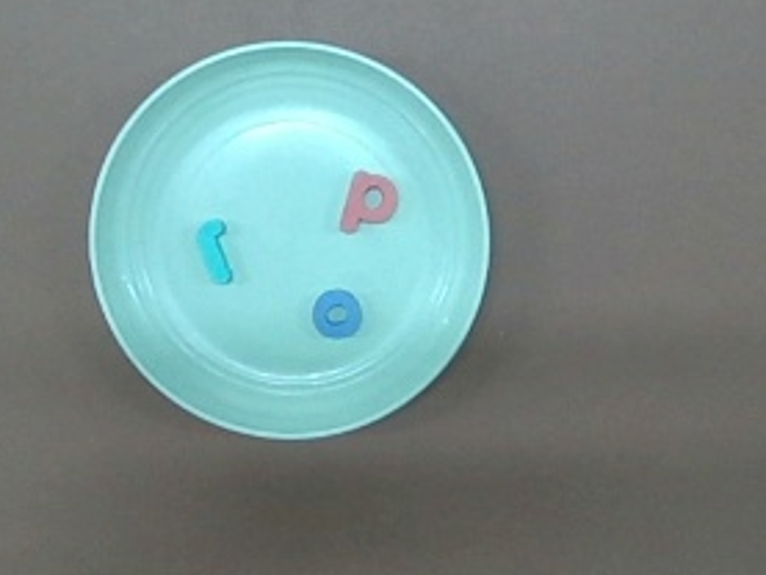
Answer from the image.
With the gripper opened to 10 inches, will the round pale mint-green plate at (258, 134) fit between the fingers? yep
